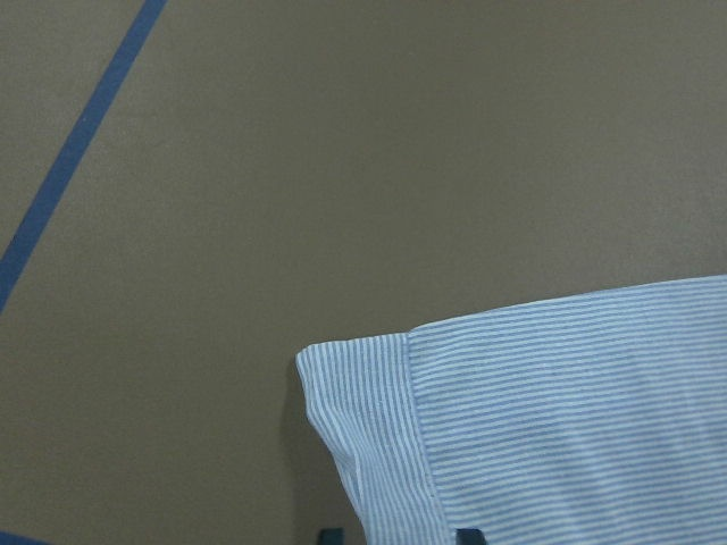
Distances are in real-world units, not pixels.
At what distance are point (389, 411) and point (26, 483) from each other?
126 mm

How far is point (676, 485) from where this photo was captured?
19.2 cm

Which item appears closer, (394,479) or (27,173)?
(394,479)

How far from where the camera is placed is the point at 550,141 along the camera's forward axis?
0.251m

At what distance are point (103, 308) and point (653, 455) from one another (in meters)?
0.215

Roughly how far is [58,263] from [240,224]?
0.072 metres

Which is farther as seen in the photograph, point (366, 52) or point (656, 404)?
point (366, 52)

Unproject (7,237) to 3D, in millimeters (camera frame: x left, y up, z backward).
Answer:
(143, 15, -212)

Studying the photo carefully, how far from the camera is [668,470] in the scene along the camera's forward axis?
0.636 ft

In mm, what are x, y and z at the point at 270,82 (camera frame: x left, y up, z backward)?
(44, 92, -252)

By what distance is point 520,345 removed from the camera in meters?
0.208

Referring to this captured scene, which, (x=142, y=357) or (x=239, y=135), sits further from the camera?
(x=239, y=135)

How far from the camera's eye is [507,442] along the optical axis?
192 mm

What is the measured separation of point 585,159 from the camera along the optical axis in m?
0.248

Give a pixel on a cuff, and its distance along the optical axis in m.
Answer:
(375, 444), 0.186 m

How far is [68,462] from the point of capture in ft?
0.595

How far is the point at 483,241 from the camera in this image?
227 mm

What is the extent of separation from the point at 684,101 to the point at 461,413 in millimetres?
202
